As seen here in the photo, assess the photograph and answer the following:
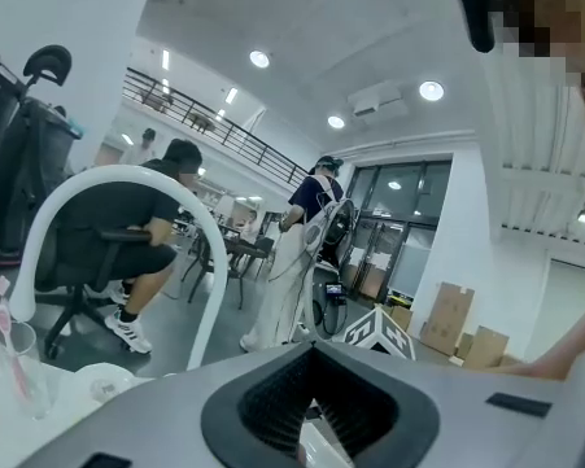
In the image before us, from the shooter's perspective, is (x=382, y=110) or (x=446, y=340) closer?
(x=446, y=340)

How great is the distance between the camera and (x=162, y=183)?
15.7 centimetres

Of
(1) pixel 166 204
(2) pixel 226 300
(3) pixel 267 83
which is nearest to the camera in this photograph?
(1) pixel 166 204

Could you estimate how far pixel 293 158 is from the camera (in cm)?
654.1

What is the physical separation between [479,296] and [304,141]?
6.67 meters

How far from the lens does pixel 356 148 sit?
592.1 cm

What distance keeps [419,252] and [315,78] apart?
5227 millimetres

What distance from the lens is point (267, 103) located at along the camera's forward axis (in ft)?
19.13

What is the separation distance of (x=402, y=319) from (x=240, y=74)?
24.711ft

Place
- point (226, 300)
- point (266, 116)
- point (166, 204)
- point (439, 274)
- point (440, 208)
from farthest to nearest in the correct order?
point (266, 116) > point (440, 208) > point (439, 274) > point (226, 300) > point (166, 204)

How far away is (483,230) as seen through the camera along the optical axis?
9.279ft

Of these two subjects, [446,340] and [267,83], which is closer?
[446,340]

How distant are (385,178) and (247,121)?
184.41 inches

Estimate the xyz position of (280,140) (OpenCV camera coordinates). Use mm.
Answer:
(-413, -3088, 6212)

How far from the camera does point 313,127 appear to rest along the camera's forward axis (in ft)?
21.12

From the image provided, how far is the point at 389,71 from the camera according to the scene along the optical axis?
3487mm

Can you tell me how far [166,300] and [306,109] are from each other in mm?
6367

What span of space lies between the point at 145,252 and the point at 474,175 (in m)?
5.36

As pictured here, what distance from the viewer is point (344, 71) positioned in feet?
13.21

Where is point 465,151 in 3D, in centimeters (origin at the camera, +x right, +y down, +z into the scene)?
(402.5, -206.0, 350.8)

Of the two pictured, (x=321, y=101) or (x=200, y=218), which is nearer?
(x=200, y=218)

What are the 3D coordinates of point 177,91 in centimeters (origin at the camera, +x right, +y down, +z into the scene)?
(-324.3, -397.5, 446.6)

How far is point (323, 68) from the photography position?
162.99 inches
